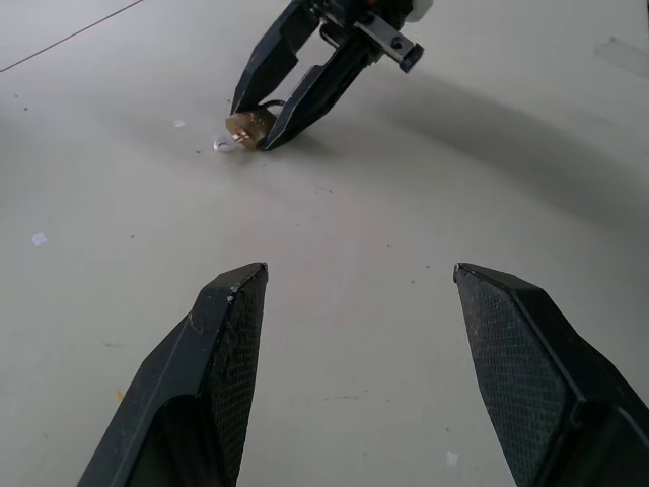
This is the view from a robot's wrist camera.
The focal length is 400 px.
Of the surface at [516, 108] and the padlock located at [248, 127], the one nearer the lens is the padlock located at [248, 127].
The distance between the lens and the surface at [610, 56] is 374 millimetres.
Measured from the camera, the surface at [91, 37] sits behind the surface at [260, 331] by 179 millimetres.
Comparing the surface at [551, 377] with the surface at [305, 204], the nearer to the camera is the surface at [551, 377].
